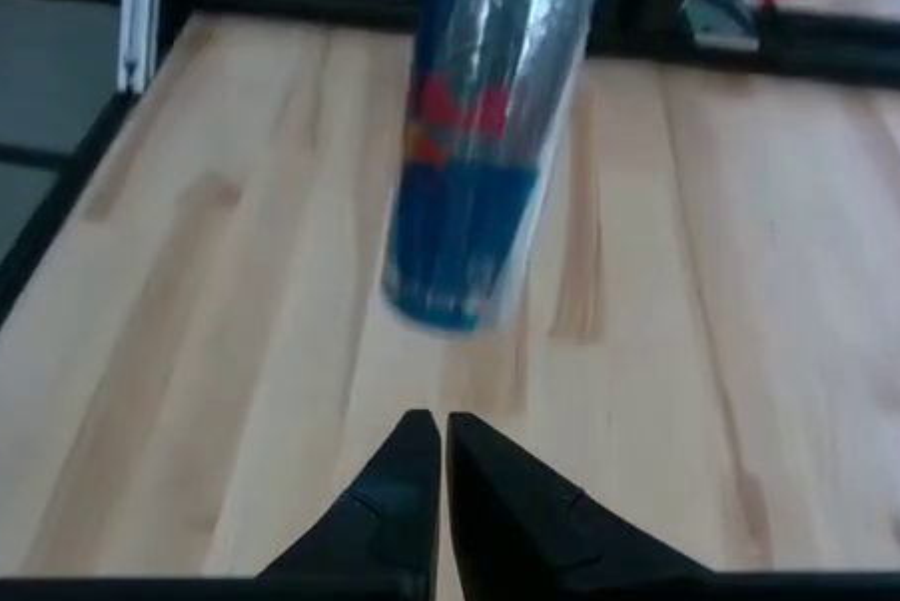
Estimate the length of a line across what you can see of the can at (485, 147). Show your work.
Physical size ≈ 4.7 cm
Opposite edges: (406, 129), (552, 163)
Size in the image = sqrt((552 - 406)^2 + (163 - 129)^2) = 150 px
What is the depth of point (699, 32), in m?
0.492
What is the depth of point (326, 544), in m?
0.063
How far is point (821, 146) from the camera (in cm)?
45.5
